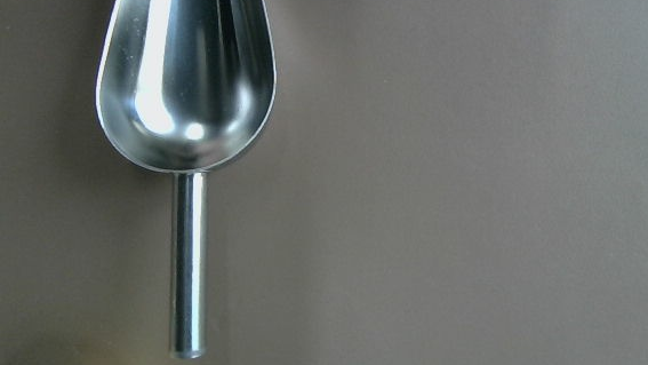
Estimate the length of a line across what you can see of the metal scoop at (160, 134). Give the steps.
True span ≈ 7.8 cm
Edges: (100, 122), (241, 152)
Apparent span = √((241 - 100)² + (152 - 122)²) = 144 px
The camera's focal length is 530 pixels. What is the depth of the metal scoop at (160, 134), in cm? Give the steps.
Depth = focal length × true span / apparent span = 530 × 7.8 / 144 = 28.7 cm
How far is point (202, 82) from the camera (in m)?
0.307
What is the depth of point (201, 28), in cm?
31.0
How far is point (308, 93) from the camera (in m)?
0.323
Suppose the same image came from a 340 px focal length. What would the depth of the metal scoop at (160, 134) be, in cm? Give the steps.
Depth = focal length × true span / apparent span = 340 × 7.8 / 144 = 18.4 cm
